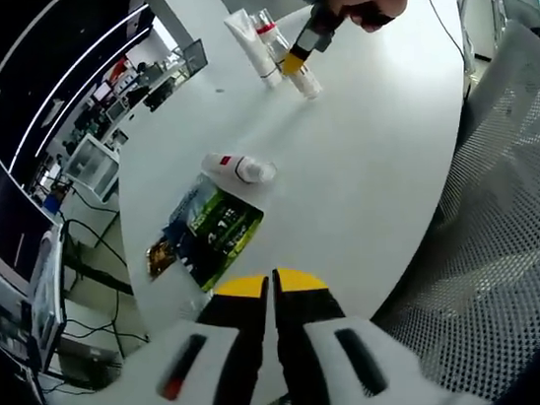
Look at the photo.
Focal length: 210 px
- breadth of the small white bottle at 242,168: 3.0 centimetres.
